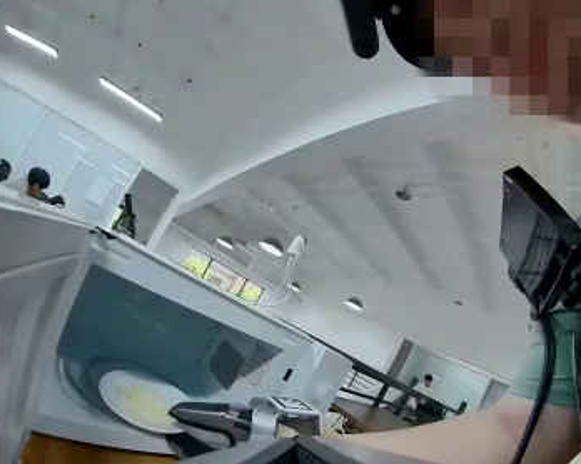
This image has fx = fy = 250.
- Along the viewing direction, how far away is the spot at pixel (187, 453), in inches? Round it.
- Maybe 9 in.
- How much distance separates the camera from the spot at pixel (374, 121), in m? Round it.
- I'd estimate 1.37 m.
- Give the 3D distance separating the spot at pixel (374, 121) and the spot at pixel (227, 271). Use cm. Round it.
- Estimated: 663 cm.
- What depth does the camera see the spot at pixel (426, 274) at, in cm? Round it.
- 553 cm, roughly.
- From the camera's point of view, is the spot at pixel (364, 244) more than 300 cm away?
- Yes
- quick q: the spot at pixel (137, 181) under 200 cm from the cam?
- No
